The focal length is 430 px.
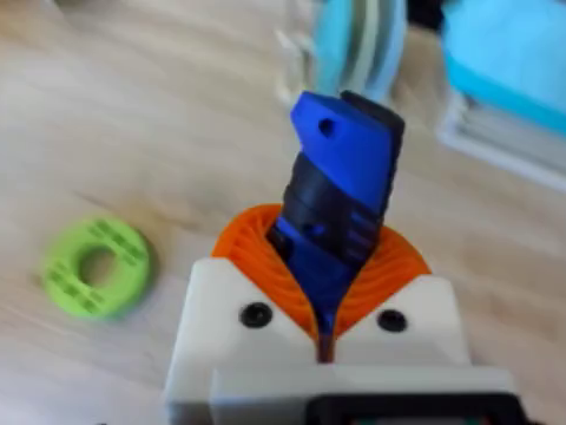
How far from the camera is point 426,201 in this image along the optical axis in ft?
1.466

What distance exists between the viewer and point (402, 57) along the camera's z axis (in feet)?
1.656

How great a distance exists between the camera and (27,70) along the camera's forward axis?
0.477m

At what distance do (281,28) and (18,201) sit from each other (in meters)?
0.333

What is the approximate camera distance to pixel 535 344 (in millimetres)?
402

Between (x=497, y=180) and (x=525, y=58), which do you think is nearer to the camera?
(x=525, y=58)

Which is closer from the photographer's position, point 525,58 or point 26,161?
point 525,58

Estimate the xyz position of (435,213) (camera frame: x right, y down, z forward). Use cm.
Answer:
(16.0, 0.1, 44.3)

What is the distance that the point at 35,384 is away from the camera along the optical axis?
0.383 m

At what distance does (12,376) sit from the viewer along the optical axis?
0.385 meters

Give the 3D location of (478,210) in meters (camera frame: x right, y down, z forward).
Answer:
(0.207, -0.002, 0.445)

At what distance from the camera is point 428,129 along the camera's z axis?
475 mm

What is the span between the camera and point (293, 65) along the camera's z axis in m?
0.493

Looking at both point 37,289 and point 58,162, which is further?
point 58,162

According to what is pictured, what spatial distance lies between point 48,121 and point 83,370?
0.823ft

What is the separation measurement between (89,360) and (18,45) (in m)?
0.345

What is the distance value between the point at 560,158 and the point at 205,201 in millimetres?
372
